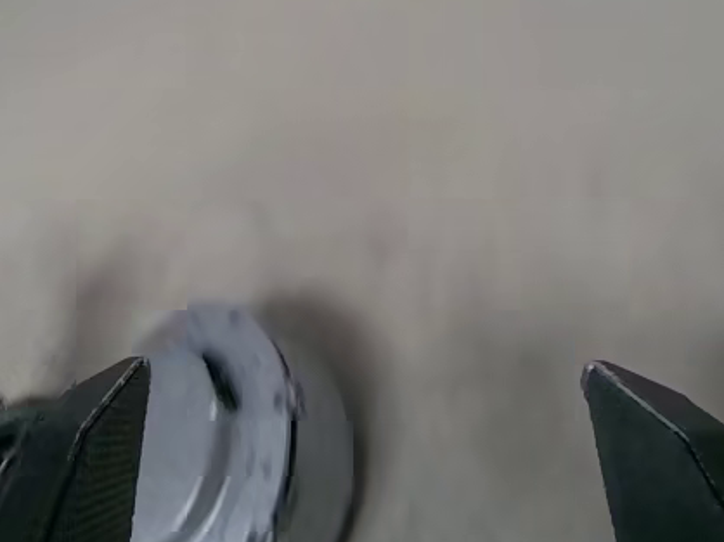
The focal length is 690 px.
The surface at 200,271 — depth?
25.0 centimeters
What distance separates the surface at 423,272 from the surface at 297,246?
5.1 centimeters
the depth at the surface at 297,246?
22.1 centimeters
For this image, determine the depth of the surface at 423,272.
18.8 centimeters
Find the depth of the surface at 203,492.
15.0 centimeters
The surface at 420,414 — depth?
17.1 centimeters
